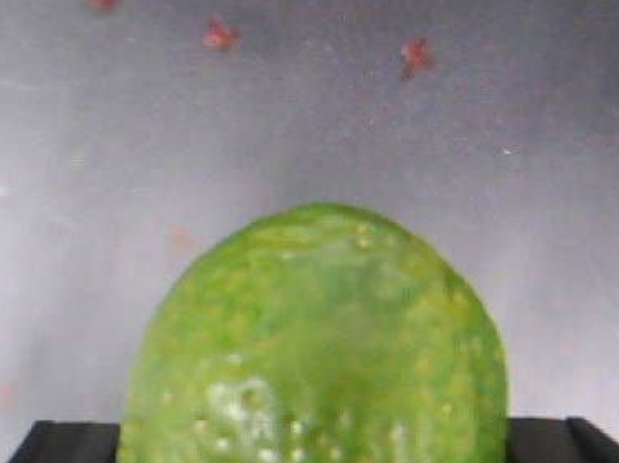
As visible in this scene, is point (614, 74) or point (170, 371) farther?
point (614, 74)

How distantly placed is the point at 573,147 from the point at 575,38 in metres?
0.04

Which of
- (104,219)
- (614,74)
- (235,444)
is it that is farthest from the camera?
(104,219)

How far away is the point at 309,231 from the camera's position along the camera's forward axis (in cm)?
10.4

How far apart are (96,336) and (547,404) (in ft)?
0.54

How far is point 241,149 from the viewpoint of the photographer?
30.4 centimetres

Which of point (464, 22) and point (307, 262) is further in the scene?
point (464, 22)

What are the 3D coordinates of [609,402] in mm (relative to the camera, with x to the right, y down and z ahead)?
(103, 59, 278)

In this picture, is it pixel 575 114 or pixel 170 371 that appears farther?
pixel 575 114

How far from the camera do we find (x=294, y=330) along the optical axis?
9.3 centimetres

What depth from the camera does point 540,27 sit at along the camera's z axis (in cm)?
29.4

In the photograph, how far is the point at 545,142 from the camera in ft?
0.95

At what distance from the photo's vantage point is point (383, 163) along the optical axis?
0.974ft

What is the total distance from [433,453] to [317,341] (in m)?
0.02

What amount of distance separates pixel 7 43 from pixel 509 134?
19.5 cm

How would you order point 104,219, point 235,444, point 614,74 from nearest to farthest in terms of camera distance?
point 235,444 < point 614,74 < point 104,219

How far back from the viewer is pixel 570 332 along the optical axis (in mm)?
282

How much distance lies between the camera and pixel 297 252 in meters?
0.10

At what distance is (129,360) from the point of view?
0.991 feet

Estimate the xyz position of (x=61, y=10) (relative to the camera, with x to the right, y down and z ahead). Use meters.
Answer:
(-0.096, -0.085, 0.319)

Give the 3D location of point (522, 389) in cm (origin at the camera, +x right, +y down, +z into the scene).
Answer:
(7.4, 5.5, 28.3)

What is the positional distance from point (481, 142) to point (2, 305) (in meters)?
0.19

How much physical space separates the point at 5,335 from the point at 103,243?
5.2cm
